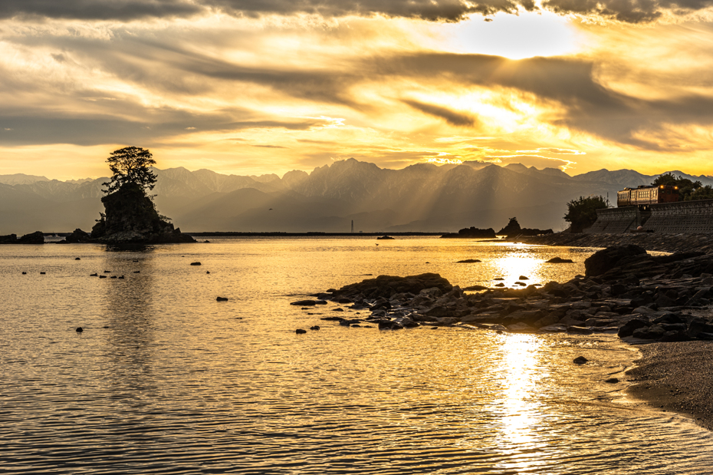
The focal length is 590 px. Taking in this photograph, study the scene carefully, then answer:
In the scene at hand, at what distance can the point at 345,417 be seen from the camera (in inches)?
577

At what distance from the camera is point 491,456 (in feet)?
38.7

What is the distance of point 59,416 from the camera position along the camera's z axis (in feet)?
48.9

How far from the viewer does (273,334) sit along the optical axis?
28845 millimetres

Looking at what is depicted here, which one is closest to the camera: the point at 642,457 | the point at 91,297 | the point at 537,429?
the point at 642,457

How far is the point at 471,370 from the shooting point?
2033 centimetres

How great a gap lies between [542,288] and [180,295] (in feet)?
94.8

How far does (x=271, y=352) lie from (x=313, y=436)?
36.4 feet

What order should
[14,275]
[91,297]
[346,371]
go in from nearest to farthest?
[346,371]
[91,297]
[14,275]

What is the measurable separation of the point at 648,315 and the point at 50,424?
26.5m

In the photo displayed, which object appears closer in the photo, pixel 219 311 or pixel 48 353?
pixel 48 353

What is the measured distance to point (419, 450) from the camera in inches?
482

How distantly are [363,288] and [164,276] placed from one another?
3377 cm

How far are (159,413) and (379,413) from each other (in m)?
5.58

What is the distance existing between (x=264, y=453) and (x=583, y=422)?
24.4ft

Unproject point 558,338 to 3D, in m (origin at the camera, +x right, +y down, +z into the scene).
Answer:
(9.03, 4.53, 26.40)

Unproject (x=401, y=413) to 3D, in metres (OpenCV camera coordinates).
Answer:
(1.14, 4.45, 15.06)

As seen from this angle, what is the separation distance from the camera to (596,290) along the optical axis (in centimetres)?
3943

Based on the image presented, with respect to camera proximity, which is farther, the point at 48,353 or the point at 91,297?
the point at 91,297

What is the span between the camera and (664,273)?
1833 inches

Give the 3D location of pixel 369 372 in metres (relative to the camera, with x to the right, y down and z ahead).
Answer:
(0.43, 4.56, 20.07)

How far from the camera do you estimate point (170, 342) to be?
2679 centimetres

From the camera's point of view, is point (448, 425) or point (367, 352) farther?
point (367, 352)
